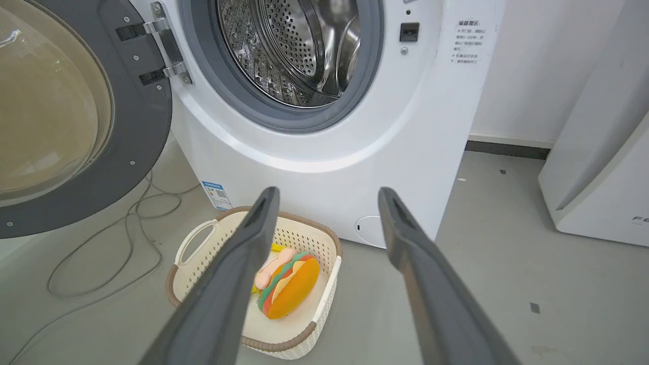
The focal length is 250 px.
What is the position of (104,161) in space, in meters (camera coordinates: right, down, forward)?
(-0.390, -0.031, 0.433)

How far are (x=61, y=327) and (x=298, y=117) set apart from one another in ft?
2.421

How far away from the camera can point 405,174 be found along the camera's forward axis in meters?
0.431

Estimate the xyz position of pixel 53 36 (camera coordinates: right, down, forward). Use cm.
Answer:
(-37.2, -19.8, 32.0)

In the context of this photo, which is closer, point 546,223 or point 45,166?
point 45,166

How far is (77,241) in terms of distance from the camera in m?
0.755

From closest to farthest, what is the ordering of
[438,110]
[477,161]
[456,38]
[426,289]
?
1. [426,289]
2. [456,38]
3. [438,110]
4. [477,161]

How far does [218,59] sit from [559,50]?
33.24 inches

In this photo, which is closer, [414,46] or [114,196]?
[414,46]

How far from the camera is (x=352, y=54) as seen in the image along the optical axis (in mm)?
693

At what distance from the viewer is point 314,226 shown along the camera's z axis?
514 mm

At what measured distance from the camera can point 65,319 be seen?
1.833 ft

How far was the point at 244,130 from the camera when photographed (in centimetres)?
52.5

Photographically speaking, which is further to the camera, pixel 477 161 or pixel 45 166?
pixel 477 161

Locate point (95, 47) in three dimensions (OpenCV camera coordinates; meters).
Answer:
(-0.346, -0.201, 0.362)

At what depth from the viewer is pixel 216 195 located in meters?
0.702

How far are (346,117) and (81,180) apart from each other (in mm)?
472

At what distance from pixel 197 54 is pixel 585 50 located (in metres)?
0.923

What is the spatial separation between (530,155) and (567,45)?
1.131ft

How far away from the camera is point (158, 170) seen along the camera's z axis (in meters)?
1.024

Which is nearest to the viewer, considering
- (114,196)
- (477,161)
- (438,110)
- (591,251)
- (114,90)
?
(438,110)

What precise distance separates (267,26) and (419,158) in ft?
1.946

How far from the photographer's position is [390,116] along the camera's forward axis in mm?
391
